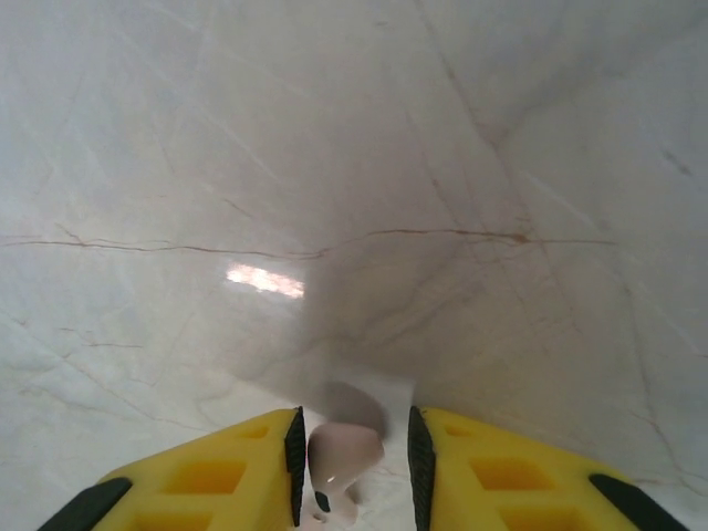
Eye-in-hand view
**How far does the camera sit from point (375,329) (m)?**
around 0.087 m

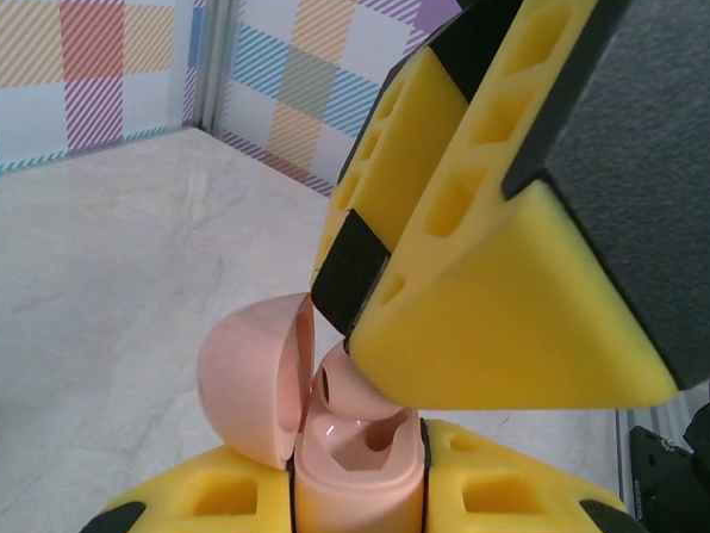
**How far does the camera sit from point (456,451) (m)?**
around 0.079 m

